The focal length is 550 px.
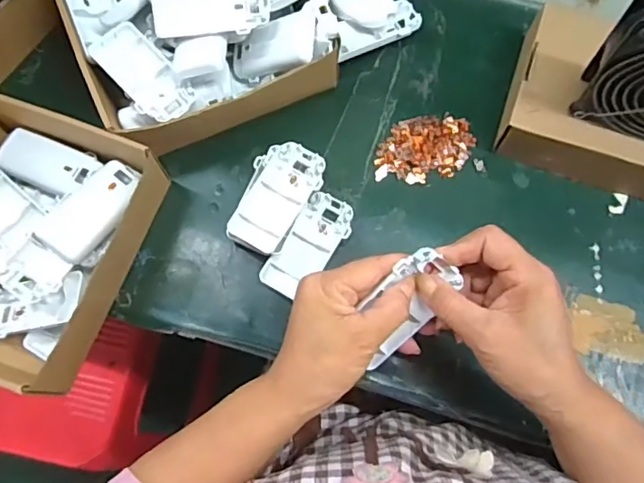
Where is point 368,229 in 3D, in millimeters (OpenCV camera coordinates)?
(40, -10, 488)

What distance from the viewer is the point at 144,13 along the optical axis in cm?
46.8

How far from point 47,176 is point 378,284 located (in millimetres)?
314

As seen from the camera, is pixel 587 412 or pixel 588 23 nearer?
pixel 587 412

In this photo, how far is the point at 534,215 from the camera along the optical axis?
490mm

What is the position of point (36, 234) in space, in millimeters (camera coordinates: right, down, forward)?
(-237, -6, 449)

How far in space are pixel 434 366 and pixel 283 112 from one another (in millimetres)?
274

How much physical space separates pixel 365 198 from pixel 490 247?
0.547 ft

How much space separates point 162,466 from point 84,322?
13.7 centimetres

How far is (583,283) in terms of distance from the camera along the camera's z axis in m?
0.473

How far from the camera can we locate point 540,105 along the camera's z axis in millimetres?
462

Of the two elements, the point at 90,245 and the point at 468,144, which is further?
the point at 468,144

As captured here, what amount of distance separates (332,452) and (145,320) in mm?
204

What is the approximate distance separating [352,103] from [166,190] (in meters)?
0.192

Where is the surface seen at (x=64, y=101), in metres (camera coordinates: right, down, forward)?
(-0.263, -0.143, 0.555)

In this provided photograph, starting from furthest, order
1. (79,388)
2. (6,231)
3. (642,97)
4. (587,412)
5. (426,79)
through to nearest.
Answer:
1. (79,388)
2. (426,79)
3. (6,231)
4. (642,97)
5. (587,412)

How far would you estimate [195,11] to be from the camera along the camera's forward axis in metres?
0.456

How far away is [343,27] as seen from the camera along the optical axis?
527mm

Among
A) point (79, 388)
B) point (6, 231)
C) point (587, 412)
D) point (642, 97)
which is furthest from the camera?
point (79, 388)

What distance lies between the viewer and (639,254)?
0.474 m

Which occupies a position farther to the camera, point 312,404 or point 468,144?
point 468,144

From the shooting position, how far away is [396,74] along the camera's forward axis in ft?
1.734

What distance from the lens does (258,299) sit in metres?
0.478
